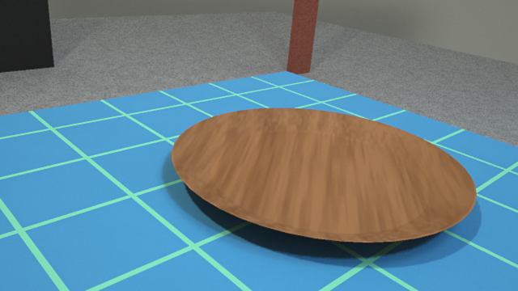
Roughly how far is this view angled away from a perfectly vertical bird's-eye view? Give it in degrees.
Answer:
67°
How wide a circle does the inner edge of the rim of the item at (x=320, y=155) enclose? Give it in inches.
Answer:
6.9 inches
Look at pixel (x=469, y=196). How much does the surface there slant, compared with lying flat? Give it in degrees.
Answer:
32°
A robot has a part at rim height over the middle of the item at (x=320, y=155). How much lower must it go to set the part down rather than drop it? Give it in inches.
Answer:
0.4 inches
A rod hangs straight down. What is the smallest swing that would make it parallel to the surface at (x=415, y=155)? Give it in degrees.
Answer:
65°
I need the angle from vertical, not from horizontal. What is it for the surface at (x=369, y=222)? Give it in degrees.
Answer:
90°
